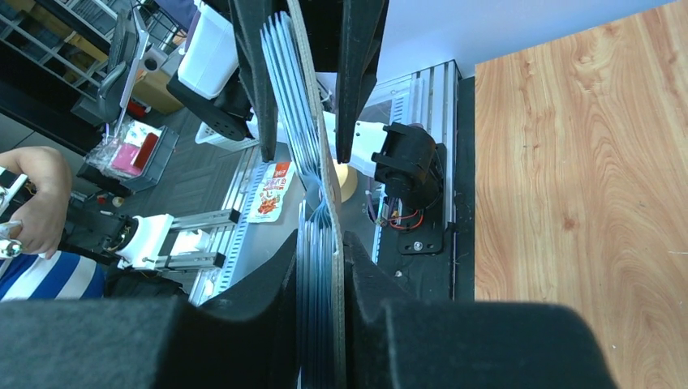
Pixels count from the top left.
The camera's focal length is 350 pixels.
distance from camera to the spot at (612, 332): 359mm
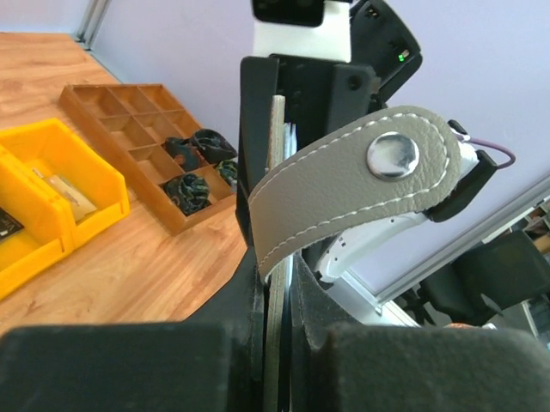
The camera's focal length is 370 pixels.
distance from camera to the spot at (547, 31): 654mm
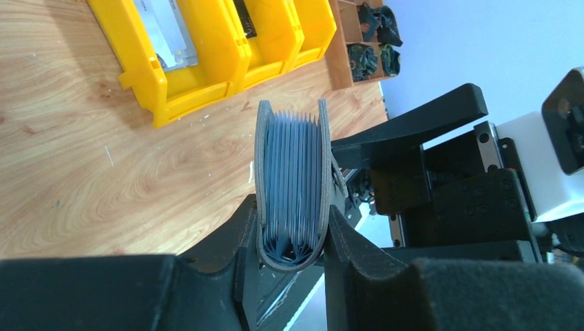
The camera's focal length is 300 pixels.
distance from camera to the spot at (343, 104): 679mm
